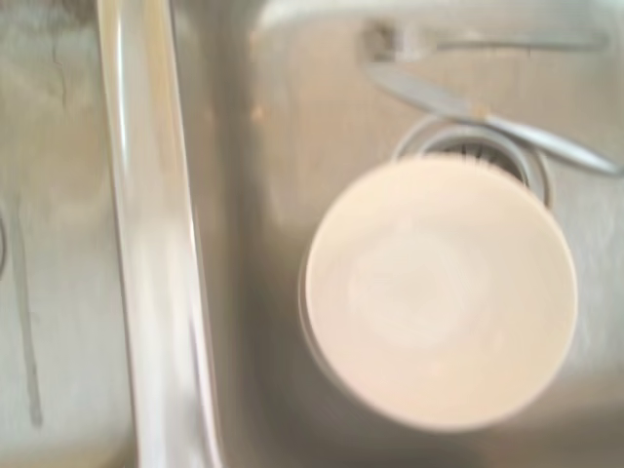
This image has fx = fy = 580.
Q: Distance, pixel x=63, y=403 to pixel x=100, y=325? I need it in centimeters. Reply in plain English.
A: As the crow flies, pixel x=63, y=403 to pixel x=100, y=325 is 5.3 centimeters.
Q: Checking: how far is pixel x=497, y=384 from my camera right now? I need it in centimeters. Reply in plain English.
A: Seen from the camera, pixel x=497, y=384 lies at a depth of 30.7 centimeters.
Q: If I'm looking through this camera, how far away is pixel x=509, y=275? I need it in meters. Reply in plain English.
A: The camera sees pixel x=509, y=275 at a depth of 0.321 meters.
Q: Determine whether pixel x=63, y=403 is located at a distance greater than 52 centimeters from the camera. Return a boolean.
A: false
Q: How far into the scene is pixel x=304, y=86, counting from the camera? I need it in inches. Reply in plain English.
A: In camera coordinates, pixel x=304, y=86 has a depth of 15.7 inches.
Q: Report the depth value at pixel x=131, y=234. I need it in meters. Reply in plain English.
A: The estimated depth of pixel x=131, y=234 from the camera is 0.212 meters.
